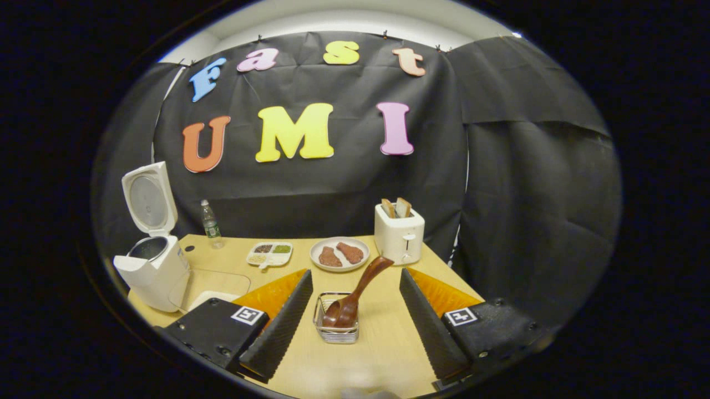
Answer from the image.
The plate seen at 340,253 lies at roughly 56.9 cm from the camera.
Taking depth into account, the wooden spoon seen at 355,293 and the plate seen at 340,253 are 31.2 cm apart.
From where the picture was taken, the point at 318,179 is about 75.2 cm away.
Behind the wooden spoon seen at 355,293, at a greater camera distance, sits the white toaster seen at 399,236, by 21.0 cm.
The point at 321,98 is at a depth of 68.9 cm.
